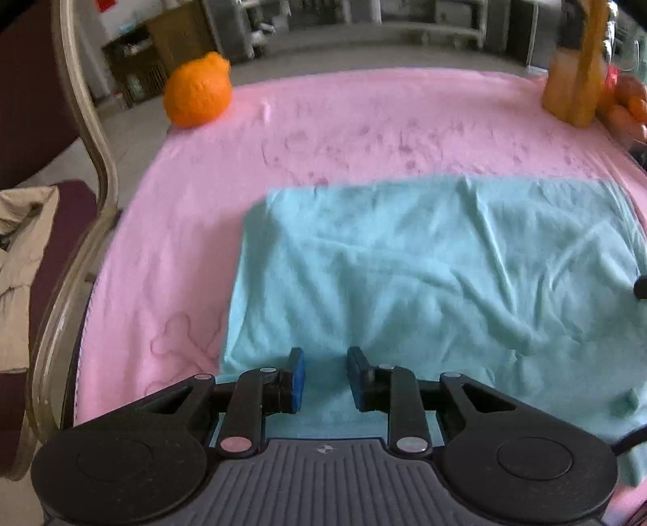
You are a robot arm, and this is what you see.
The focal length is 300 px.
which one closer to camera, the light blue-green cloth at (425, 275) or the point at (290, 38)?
The light blue-green cloth at (425, 275)
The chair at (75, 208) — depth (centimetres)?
24.0 centimetres
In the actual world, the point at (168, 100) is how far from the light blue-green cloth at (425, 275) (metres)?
0.361 metres
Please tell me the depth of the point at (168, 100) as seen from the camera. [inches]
11.4 inches
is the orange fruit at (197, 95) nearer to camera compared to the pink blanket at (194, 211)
No
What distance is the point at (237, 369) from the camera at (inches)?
6.2 inches
